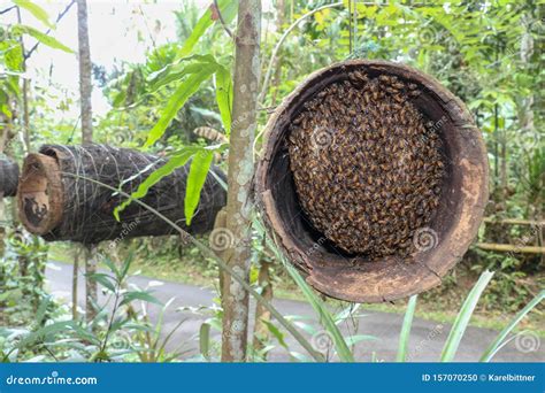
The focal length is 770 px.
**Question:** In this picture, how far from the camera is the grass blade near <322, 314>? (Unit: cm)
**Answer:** ~102.5 cm.

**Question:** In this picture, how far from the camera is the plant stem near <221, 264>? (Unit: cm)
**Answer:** ~96.8 cm.

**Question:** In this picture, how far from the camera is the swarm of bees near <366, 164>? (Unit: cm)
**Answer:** ~96.8 cm.

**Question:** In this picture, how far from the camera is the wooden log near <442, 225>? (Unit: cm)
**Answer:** ~95.2 cm.

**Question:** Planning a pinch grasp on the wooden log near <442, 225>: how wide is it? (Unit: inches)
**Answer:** ~10.8 in.

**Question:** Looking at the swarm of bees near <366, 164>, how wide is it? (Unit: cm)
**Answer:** ~19.0 cm.

